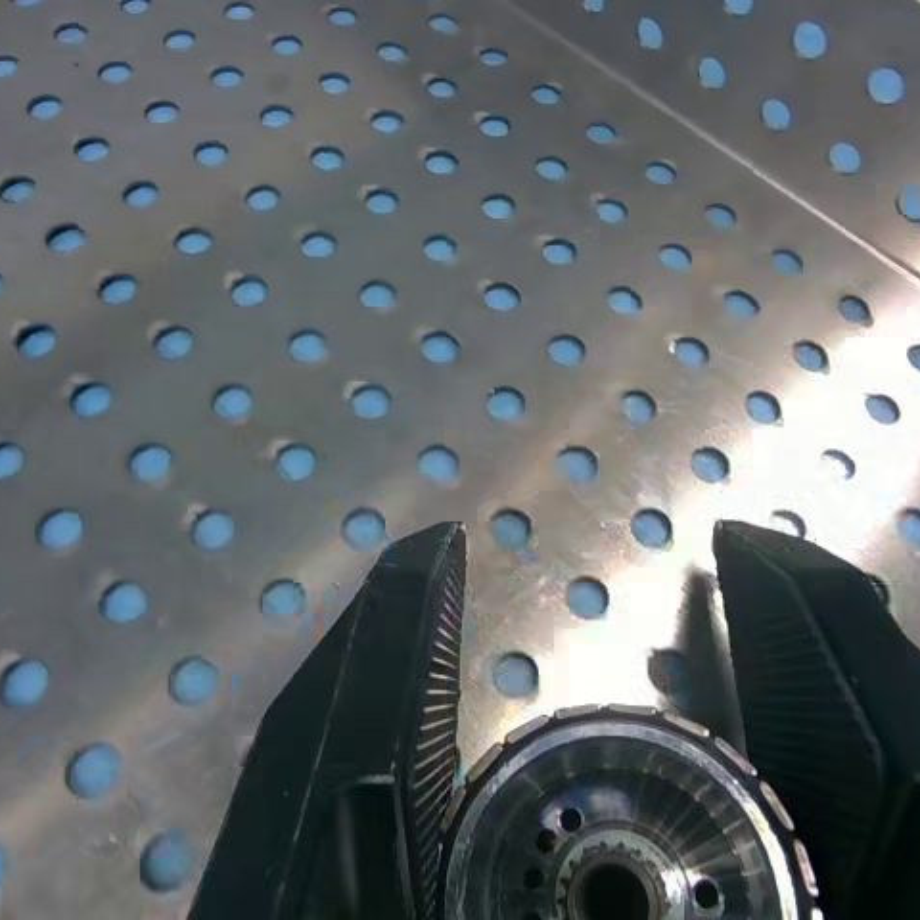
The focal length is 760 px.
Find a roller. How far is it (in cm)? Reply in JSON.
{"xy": [621, 823], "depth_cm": 7.6}
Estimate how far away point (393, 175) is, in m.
0.148
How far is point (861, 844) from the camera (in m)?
0.065
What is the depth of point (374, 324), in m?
0.133
